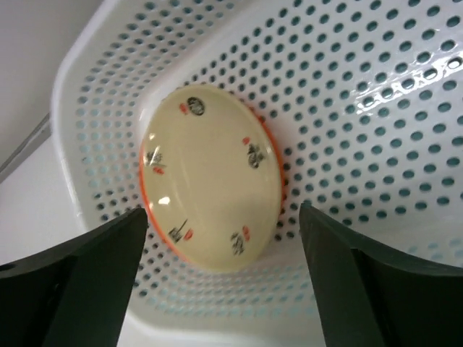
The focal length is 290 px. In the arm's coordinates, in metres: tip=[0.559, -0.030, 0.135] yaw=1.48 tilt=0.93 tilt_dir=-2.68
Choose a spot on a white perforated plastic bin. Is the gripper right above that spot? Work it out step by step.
White perforated plastic bin: at (354, 82)
Spot straight below the gripper: (296, 187)
Gap right in the image ≈ 0.041 m
Gap up in the image ≈ 0.074 m
Image right, in the arm's axes = (cos(yaw), sin(yaw)) = (cos(1.48), sin(1.48)) = (0.091, 0.996)
Image up, in the arm's axes = (-sin(yaw), cos(yaw)) = (-0.996, 0.091)
Move = gap right · image right + gap up · image up = 0.041 · (0.091, 0.996) + 0.074 · (-0.996, 0.091) = (-0.070, 0.048) m
Target = tip + move = (0.559, -0.030) + (-0.070, 0.048) = (0.489, 0.018) m
Distance to move = √((-0.070)² + 0.048²) = 0.085 m
Lined up (within 0.02 m)? 0.085 ≥ 0.02, so no
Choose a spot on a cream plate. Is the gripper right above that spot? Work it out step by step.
Cream plate: at (211, 173)
Spot straight below the gripper: (296, 187)
Gap right in the image ≈ -0.071 m
Gap up in the image ≈ 0.009 m
Image right, in the arm's axes = (cos(yaw), sin(yaw)) = (cos(1.48), sin(1.48)) = (0.091, 0.996)
Image up, in the arm's axes = (-sin(yaw), cos(yaw)) = (-0.996, 0.091)
Move = gap right · image right + gap up · image up = -0.071 · (0.091, 0.996) + 0.009 · (-0.996, 0.091) = (-0.015, -0.070) m
Target = tip + move = (0.559, -0.030) + (-0.015, -0.070) = (0.544, -0.100) m
Distance to move = √((-0.015)² + (-0.070)²) = 0.072 m
Lined up (within 0.02 m)? 0.072 ≥ 0.02, so no
